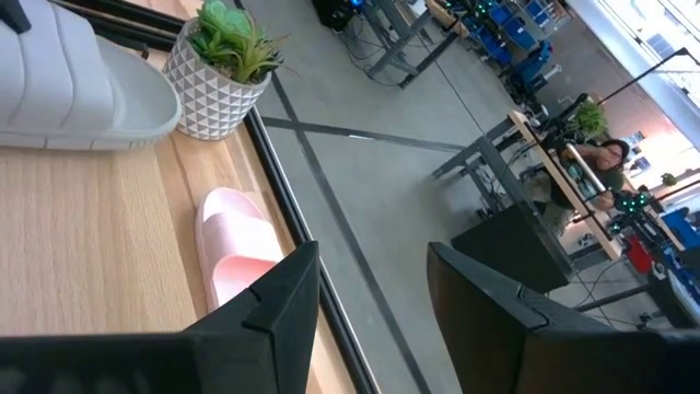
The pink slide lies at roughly 408 mm from the camera.
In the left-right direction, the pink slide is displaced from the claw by 136 mm left.
